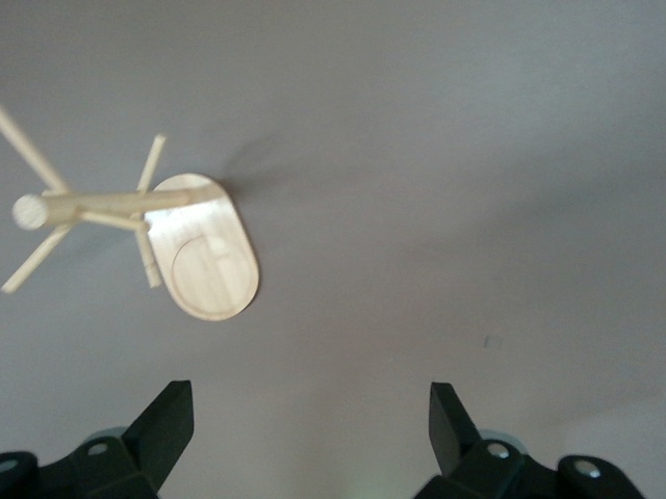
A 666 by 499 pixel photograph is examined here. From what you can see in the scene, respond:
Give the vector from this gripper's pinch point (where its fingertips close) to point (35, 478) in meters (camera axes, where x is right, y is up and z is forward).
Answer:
(-0.063, 0.007, -0.066)

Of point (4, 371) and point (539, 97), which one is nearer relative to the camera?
point (539, 97)

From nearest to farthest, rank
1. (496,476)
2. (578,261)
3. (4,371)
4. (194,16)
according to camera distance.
1. (496,476)
2. (194,16)
3. (578,261)
4. (4,371)

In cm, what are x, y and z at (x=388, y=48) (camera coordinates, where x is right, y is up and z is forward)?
(7.1, 28.0, 54.5)

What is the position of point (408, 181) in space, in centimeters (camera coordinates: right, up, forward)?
(10.3, 10.4, 57.5)

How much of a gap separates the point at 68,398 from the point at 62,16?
56.9 centimetres

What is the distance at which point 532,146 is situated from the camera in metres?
0.564

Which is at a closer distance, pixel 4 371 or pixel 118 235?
pixel 118 235

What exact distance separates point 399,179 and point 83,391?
1.958 ft

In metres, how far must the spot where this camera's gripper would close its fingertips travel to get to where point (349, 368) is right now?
0.477

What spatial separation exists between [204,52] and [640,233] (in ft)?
2.203

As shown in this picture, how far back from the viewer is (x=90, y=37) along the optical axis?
549 millimetres

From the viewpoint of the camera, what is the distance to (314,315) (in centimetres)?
61.2

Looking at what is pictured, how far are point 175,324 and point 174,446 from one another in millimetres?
525

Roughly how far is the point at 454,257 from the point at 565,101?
262 mm

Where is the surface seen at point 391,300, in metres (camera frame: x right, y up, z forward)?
(0.083, -0.071, 0.606)

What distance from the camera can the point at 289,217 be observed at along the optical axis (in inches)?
23.13

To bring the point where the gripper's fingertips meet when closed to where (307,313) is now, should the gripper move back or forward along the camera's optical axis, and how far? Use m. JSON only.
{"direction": "forward", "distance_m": 0.448}

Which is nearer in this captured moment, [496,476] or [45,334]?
[496,476]

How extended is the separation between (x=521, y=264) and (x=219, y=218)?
1.469ft

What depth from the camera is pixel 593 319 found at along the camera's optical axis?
606mm

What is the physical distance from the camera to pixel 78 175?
1.912 feet

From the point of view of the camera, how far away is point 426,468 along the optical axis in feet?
2.150

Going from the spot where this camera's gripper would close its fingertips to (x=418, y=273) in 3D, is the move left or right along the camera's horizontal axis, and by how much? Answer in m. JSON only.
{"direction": "right", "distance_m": 0.133}

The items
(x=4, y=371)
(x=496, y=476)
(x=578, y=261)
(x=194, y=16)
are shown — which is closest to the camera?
(x=496, y=476)

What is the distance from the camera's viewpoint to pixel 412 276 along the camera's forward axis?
0.599 m

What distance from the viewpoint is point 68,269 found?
1.995 ft
